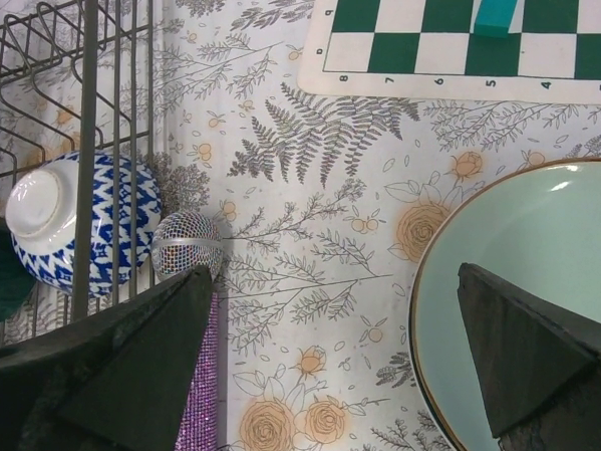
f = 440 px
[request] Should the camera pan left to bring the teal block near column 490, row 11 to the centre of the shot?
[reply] no
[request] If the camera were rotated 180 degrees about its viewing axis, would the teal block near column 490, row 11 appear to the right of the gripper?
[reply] no
